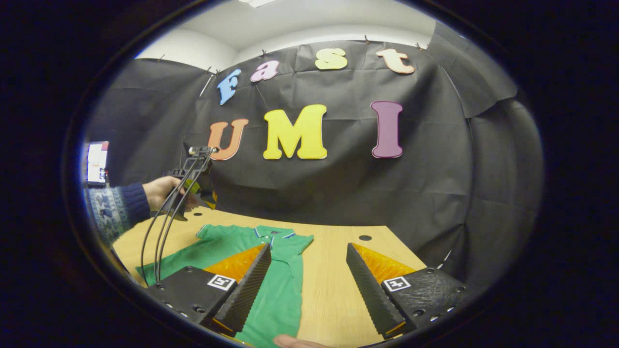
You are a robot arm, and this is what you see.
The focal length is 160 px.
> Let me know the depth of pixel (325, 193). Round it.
around 29 in
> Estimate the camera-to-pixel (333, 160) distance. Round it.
around 27 in
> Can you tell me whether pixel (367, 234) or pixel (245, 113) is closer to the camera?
pixel (367, 234)
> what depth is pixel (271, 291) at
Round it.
around 10 in
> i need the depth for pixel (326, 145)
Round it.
around 28 in
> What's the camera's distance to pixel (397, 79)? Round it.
around 22 in
